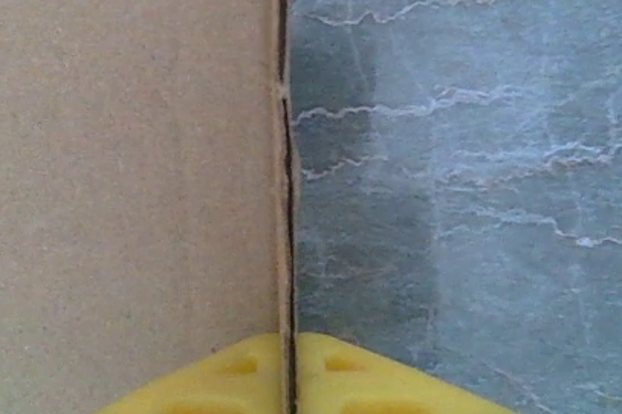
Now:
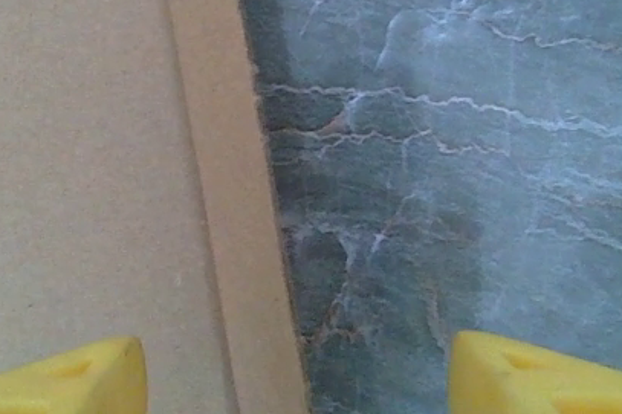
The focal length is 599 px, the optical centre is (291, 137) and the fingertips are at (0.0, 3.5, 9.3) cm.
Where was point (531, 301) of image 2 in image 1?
[466, 313]
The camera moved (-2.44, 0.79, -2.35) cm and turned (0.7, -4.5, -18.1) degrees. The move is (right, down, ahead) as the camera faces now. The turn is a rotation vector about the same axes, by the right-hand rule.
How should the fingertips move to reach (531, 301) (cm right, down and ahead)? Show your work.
Same point in image 1: (466, 313)
Lens distortion: small
Corrected for the turn = (466, 313) rotated by (-0.7, 4.5, 18.1) degrees = (451, 379)
Shift in x = 451 - 531 = -80 px
Pixels from centre = 451 - 291 = 160 px
Depth = (focal length * move right - pixels from centre * move ahead) / shift = (599 * (-2.44) - 160 * (-2.35)) / (-80) = (-1461.56 - (-376)) / (-80) = -1085.56 / (-80) = 13.6 cm
Right of the camera = (x - centre x) * depth / focal length = (531 - 291) * 13.6 / 599 = 5.4 cm
Down from the camera = (y - centre y) * depth / focal length = (301 - 137) * 13.6 / 599 = 3.7 cm
From the fingertips = (right, down, depth) - fingertips = (5.4, 3.7, 13.6) - (0.0, 3.5, 9.3) = (5.4, 0.2, 4.3) cm
Between the fingers? no
